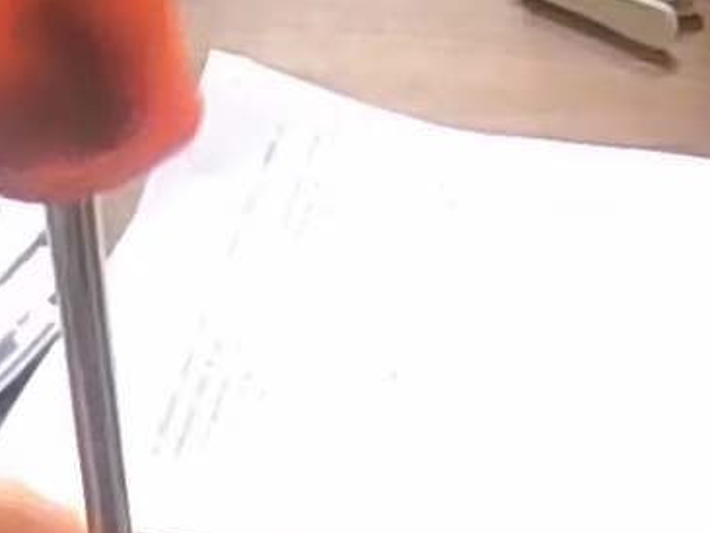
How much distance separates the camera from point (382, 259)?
0.547m

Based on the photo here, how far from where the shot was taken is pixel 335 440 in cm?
49.3

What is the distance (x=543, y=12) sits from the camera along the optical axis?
0.735m

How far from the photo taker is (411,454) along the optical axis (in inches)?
19.48

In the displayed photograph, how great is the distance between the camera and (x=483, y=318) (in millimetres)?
537

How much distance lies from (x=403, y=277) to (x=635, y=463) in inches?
4.47

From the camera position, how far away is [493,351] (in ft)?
1.721

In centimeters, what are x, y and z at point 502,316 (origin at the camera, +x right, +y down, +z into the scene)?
(5.6, 1.9, 53.7)

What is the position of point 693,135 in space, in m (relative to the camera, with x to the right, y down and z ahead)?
(0.156, -0.060, 0.650)

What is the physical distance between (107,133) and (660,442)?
0.385 meters

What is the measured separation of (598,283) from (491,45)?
202mm

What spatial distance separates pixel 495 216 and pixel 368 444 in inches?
4.79

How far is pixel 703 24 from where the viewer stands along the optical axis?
0.722m

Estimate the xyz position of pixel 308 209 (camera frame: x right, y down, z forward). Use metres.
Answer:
(-0.017, -0.022, 0.555)

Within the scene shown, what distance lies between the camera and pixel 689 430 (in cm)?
49.8

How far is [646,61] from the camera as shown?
0.707 meters
